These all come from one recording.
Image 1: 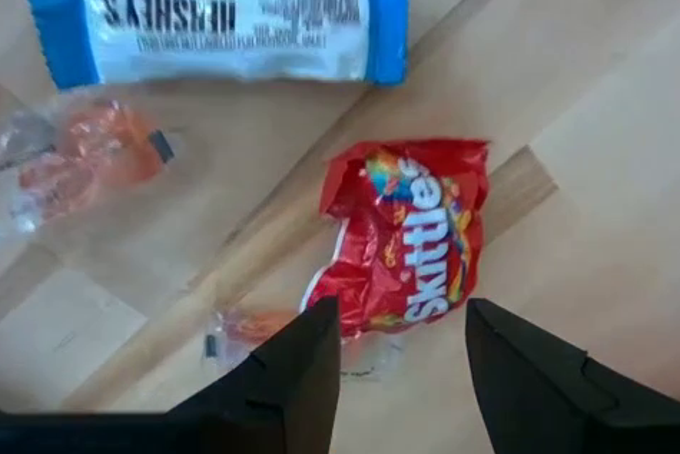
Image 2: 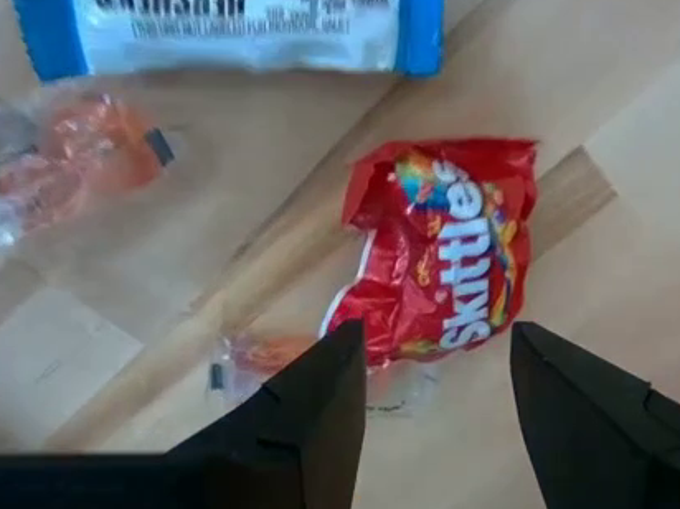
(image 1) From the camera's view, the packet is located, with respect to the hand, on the left.
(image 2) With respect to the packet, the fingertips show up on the right side of the frame.
